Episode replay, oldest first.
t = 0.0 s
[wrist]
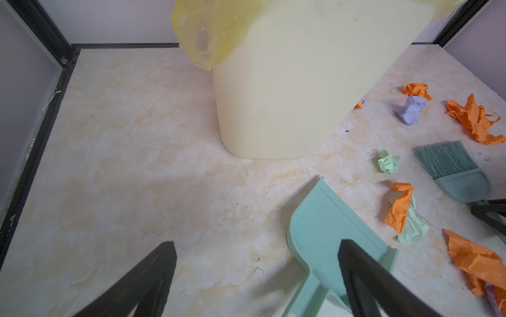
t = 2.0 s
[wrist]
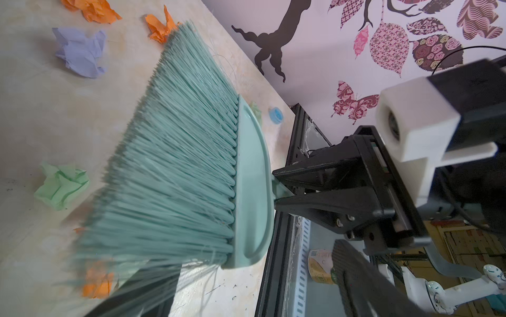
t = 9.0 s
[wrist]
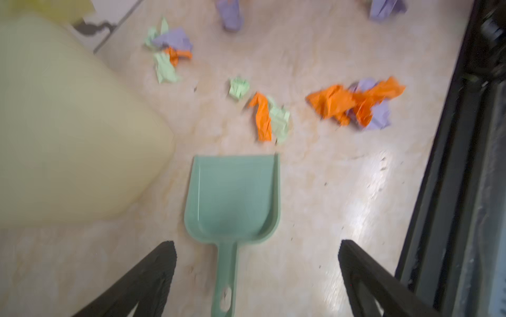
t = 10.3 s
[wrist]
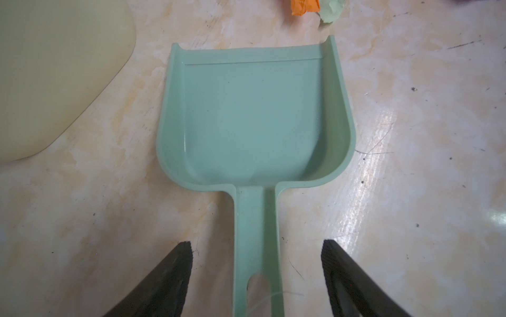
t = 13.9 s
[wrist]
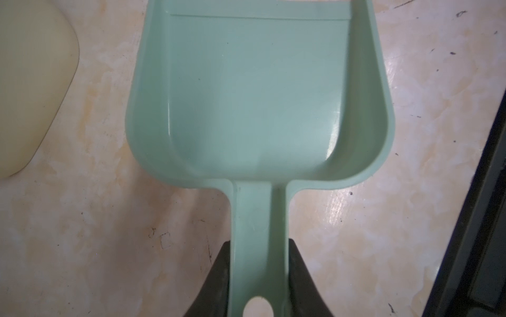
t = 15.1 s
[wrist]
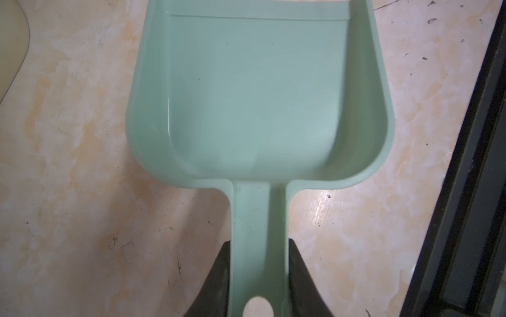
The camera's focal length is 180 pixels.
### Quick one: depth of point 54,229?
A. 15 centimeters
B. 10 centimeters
A. 15 centimeters

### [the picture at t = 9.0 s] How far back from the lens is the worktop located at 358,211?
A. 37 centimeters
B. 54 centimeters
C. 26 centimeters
C. 26 centimeters

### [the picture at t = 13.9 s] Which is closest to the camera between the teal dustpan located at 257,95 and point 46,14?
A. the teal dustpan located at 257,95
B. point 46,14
A. the teal dustpan located at 257,95

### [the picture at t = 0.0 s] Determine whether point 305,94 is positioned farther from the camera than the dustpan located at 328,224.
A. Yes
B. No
B. No

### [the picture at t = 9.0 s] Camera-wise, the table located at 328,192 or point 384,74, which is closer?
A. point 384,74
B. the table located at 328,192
B. the table located at 328,192

